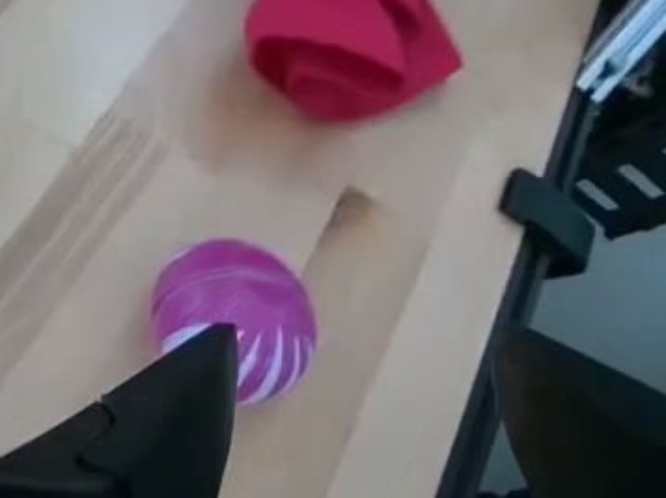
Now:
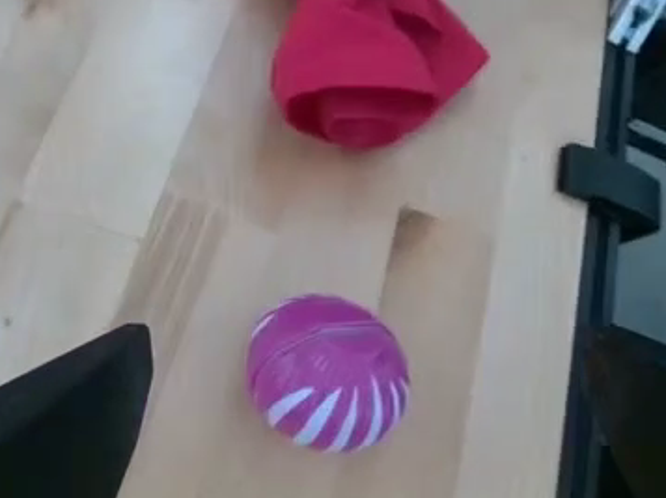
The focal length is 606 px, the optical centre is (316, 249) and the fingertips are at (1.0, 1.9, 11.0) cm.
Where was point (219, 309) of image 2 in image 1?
[140, 233]
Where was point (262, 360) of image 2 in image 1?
[170, 288]
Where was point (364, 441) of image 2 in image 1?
[256, 392]
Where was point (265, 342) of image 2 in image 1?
[178, 272]
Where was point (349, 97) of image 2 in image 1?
[319, 58]
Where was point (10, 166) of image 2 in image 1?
out of view
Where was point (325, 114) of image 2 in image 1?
[291, 69]
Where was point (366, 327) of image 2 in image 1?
[283, 280]
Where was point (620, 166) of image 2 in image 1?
[562, 201]
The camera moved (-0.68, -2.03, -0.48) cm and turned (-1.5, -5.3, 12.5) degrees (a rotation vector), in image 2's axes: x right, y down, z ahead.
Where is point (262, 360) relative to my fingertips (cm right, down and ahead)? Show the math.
In image 1: (170, 288)
Lens distortion: small
Without the rotation = (170, 288) rotated by (1.5, 5.3, -12.5) degrees = (238, 296)
Shift in y = 296 − 360 = -64 px
Pixels from centre = 296 − 249 = 47 px
Depth = (focal length × move down − pixels from centre × move ahead) / shift = (606 × (-2.03) − 47 × (-0.48)) / (-64) = (-1230.18 − (-22.56)) / (-64) = -1207.62 / (-64) = 18.9 cm
Right of the camera = (x − centre x) × depth / focal length = (262 − 316) × 18.9 / 606 = -1.7 cm
Down from the camera = (y − centre y) × depth / focal length = (360 − 249) × 18.9 / 606 = 3.5 cm
From the fingertips = (right, down, depth) − fingertips = (-1.7, 3.5, 18.9) − (1.0, 1.9, 11.0) = (-2.7, 1.6, 7.9) cm
Is that point where the fingertips would close? no
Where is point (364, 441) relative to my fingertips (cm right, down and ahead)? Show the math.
In image 1: (256, 392)
Lens distortion: small
Without the rotation = (256, 392) rotated by (1.5, 5.3, -12.5) degrees = (342, 379)
Shift in y = 379 − 441 = -62 px
Pixels from centre = 379 − 249 = 130 px
Depth = (focal length × move down − pixels from centre × move ahead) / shift = (606 × (-2.03) − 130 × (-0.48)) / (-62) = (-1230.18 − (-62.4)) / (-62) = -1167.78 / (-62) = 18.8 cm
Right of the camera = (x − centre x) × depth / focal length = (364 − 316) × 18.8 / 606 = 1.5 cm
Down from the camera = (y − centre y) × depth / focal length = (441 − 249) × 18.8 / 606 = 6.0 cm
From the fingertips = (right, down, depth) − fingertips = (1.5, 6.0, 18.8) − (1.0, 1.9, 11.0) = (0.5, 4.1, 7.8) cm
Is that point where the fingertips would close? no
